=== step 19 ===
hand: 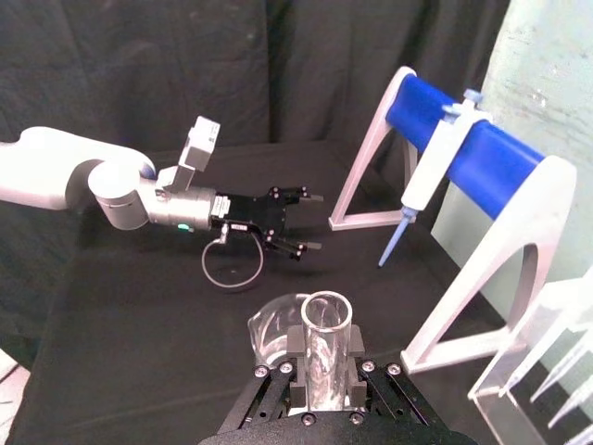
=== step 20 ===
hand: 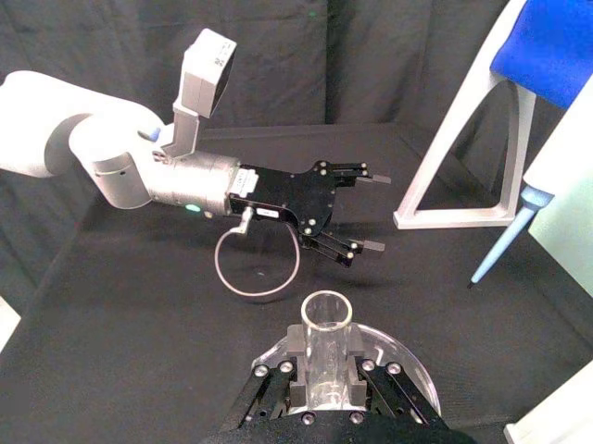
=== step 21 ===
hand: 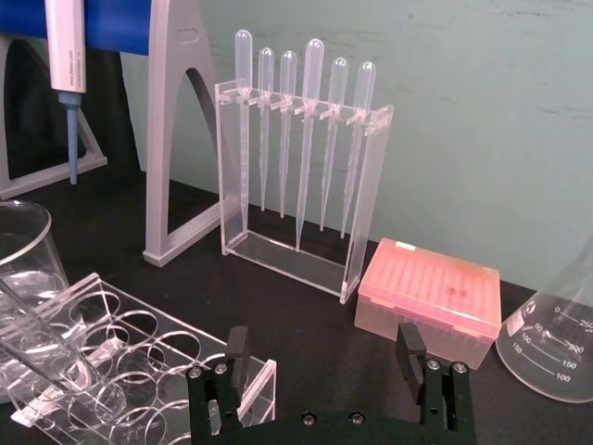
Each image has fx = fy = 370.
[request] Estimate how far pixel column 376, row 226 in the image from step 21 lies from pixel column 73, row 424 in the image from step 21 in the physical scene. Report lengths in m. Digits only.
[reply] 0.667
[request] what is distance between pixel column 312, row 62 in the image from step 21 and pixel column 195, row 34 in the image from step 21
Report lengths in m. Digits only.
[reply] 0.132
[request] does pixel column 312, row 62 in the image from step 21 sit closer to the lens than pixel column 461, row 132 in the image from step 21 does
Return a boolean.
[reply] True
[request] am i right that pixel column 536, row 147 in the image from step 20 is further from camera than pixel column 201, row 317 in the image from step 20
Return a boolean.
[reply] True
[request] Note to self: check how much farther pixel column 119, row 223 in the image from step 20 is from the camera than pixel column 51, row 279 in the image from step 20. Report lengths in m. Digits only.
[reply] 0.079
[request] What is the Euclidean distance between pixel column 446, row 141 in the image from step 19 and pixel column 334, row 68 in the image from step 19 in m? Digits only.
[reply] 0.516
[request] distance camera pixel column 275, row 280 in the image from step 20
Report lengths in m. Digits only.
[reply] 0.407
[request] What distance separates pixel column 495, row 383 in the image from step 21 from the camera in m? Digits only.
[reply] 0.298
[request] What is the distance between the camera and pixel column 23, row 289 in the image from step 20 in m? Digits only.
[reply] 1.023
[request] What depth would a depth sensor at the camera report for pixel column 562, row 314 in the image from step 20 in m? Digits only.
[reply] 0.379
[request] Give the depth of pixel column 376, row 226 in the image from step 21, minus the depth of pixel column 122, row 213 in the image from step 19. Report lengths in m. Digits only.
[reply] 0.345
